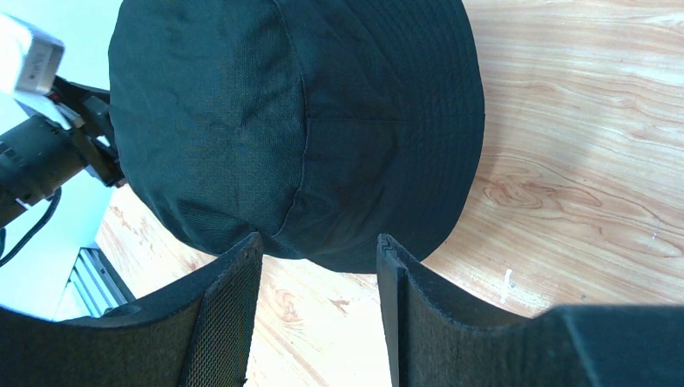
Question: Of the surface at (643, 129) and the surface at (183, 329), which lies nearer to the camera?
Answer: The surface at (183, 329)

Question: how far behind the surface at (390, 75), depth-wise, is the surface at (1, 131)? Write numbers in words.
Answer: Forty-one centimetres

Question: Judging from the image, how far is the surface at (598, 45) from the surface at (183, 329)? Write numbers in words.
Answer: Thirty-five centimetres

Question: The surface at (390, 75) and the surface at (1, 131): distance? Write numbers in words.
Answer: Seventy-three centimetres

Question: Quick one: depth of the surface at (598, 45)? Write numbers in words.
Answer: Twenty-nine centimetres

